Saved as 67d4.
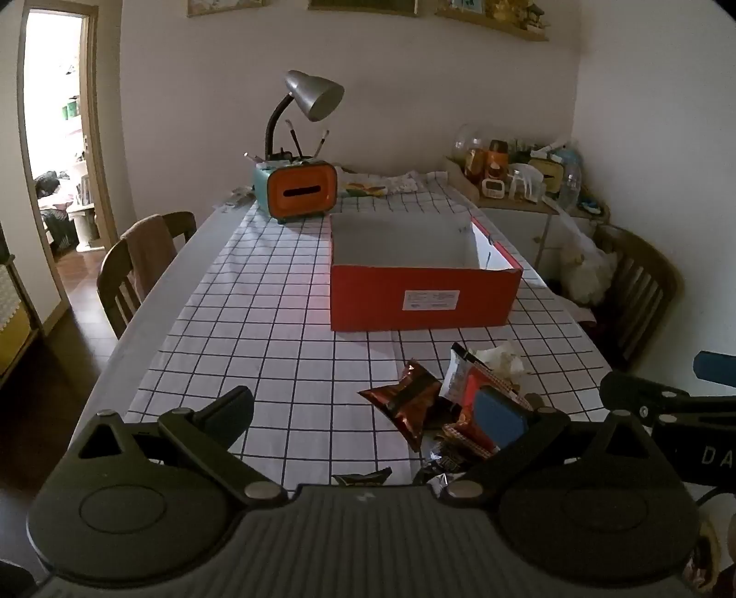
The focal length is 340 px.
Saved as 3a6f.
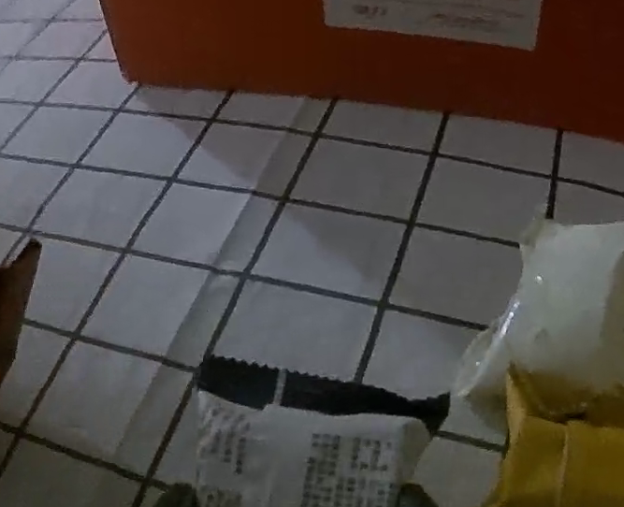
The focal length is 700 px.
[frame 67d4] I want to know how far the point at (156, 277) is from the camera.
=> 0.791 metres
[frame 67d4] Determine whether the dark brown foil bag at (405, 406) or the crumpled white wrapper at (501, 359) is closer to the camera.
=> the dark brown foil bag
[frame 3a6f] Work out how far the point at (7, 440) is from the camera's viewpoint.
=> 0.195 metres
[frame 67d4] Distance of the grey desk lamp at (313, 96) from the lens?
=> 0.795 metres
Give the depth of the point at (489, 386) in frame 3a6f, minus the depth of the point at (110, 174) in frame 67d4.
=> -1.882 metres
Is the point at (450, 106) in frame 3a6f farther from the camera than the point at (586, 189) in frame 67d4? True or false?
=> false
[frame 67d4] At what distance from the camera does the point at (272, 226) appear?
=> 0.822 metres
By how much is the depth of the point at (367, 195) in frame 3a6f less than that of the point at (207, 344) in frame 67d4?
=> 0.208 metres
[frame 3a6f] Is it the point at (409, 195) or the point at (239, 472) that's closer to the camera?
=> the point at (239, 472)
